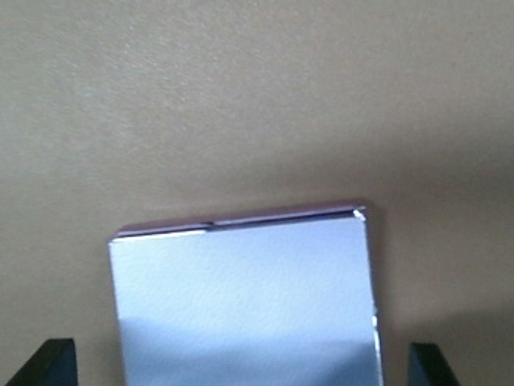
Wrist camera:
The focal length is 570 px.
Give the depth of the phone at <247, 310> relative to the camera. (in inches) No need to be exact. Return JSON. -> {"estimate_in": 6}
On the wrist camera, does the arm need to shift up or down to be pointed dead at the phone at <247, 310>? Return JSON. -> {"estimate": "up"}
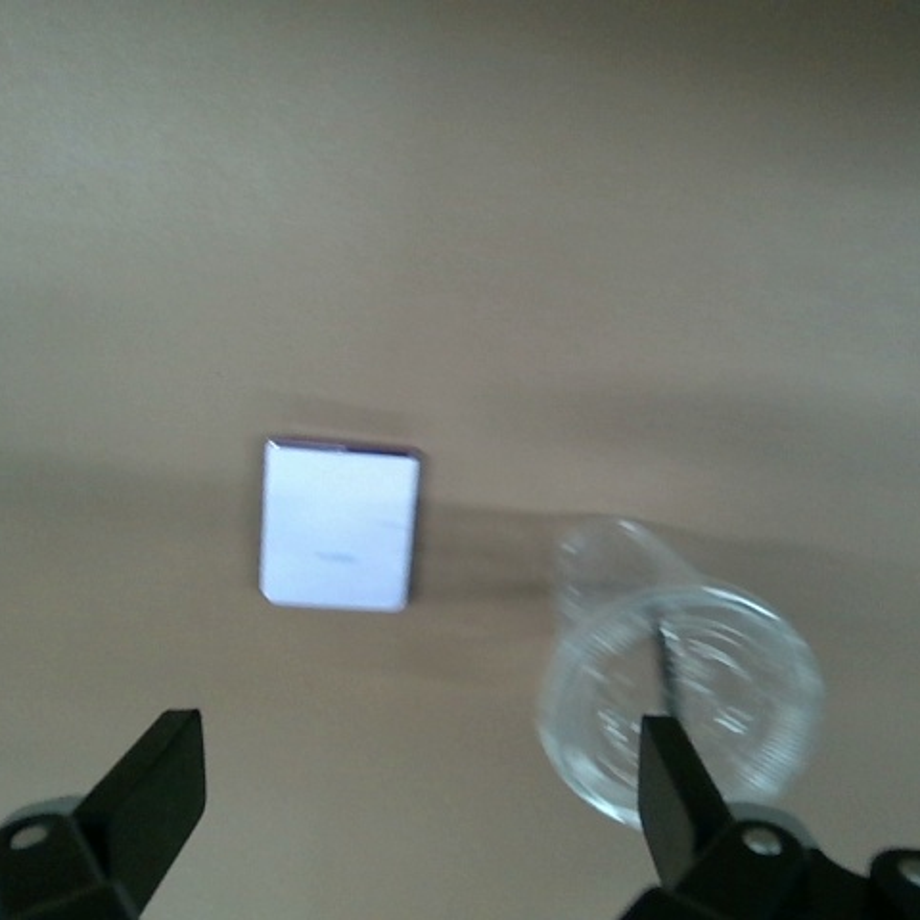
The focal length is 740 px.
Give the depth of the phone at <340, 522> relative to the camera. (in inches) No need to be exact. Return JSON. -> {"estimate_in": 15}
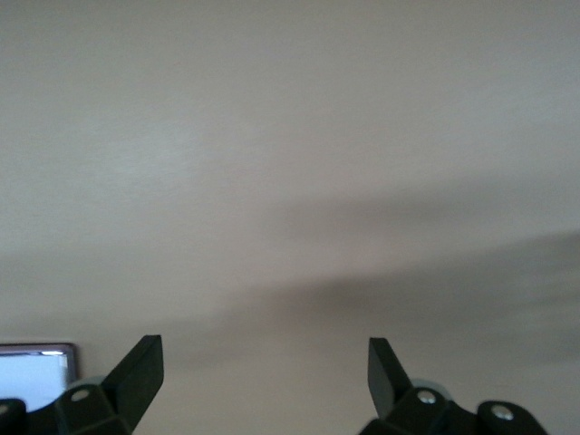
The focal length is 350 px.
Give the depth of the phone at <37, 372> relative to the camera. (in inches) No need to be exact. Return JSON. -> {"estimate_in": 11}
